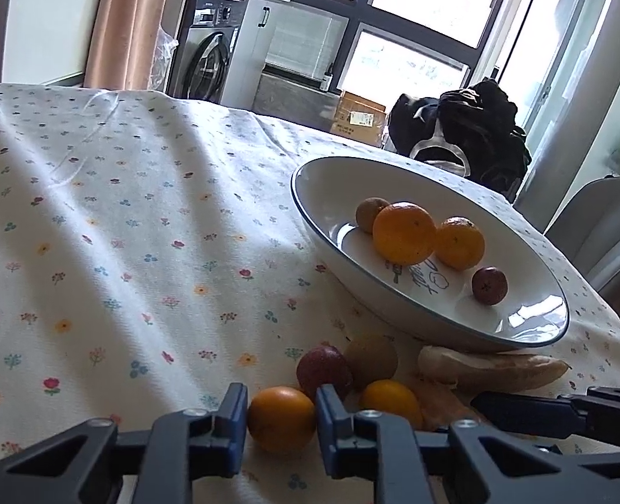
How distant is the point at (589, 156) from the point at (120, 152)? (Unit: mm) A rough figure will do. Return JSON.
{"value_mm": 1362}
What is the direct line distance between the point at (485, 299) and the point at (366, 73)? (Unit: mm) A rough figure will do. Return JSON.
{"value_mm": 2762}
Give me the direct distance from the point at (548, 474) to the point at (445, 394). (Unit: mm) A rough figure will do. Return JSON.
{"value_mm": 128}
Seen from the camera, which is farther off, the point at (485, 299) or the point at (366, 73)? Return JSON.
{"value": "point at (366, 73)"}
